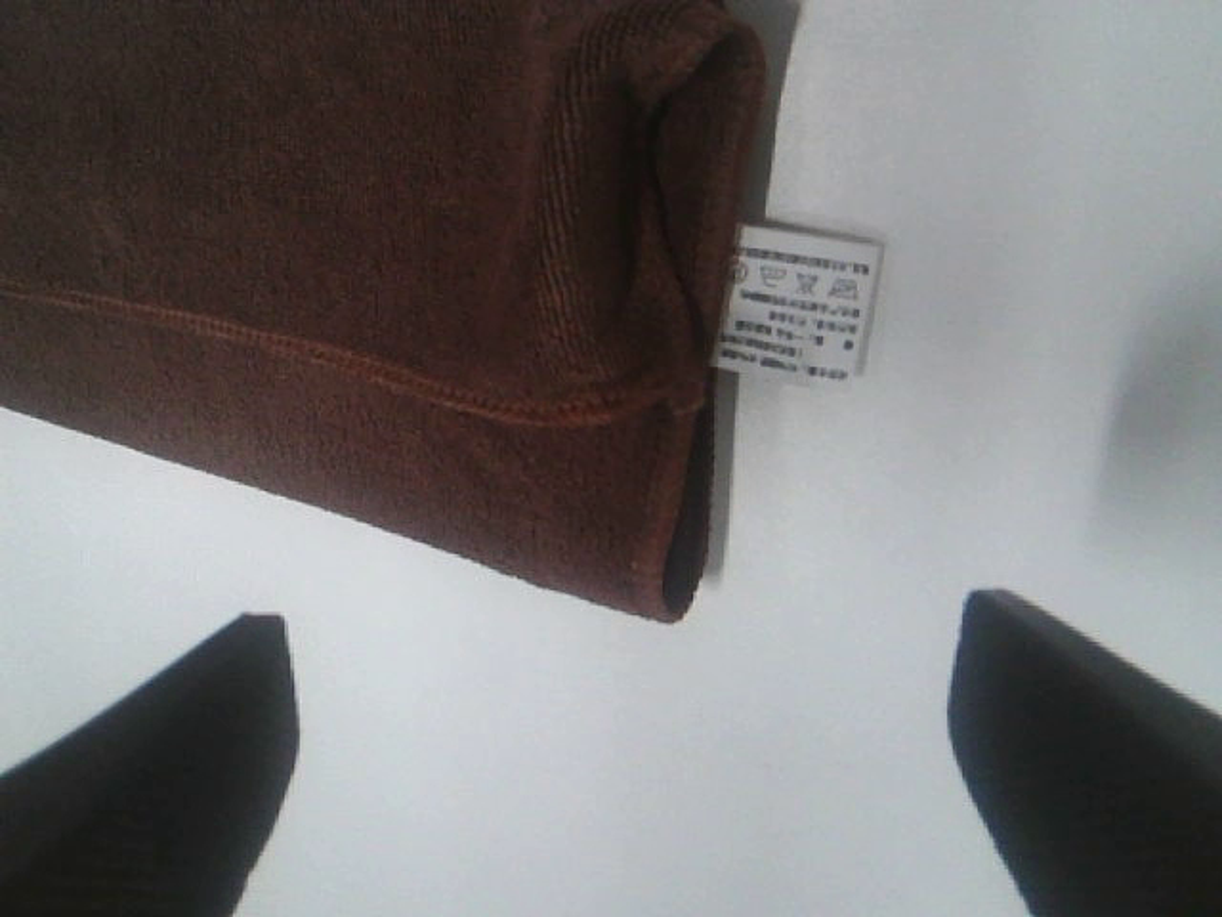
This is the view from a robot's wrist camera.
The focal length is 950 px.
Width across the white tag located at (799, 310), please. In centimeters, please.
approximately 2.5 cm
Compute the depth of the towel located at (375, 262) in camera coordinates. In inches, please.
approximately 7.4 in
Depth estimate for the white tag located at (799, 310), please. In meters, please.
approximately 0.167 m
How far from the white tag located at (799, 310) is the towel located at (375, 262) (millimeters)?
approximately 83 mm
